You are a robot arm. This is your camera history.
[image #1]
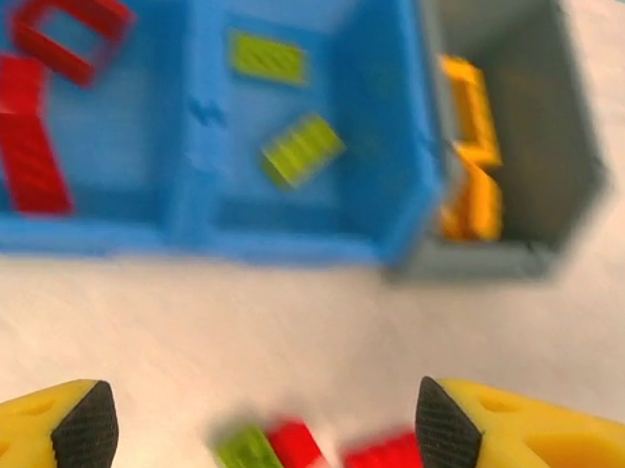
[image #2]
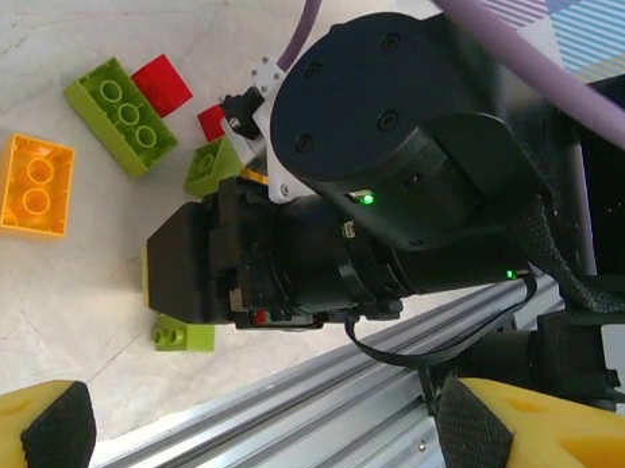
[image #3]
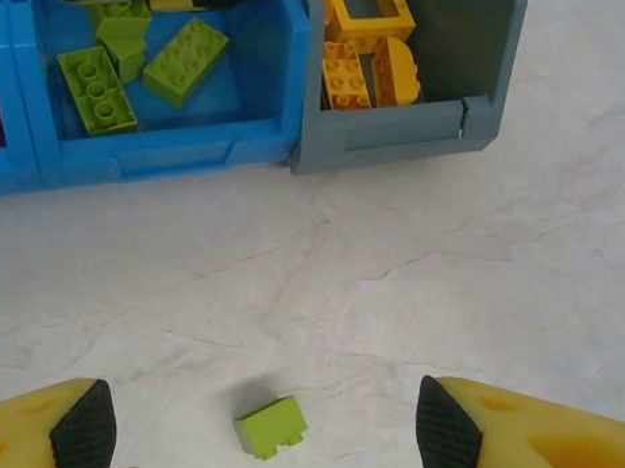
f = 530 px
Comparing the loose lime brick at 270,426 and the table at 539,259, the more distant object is the table.
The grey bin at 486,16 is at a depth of 14.3 inches.
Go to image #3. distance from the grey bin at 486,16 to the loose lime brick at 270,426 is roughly 11.7 inches
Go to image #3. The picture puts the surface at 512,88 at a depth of 18.8 inches.
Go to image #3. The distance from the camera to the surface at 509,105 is 18.4 inches.
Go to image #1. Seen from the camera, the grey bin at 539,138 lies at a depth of 18.1 inches.
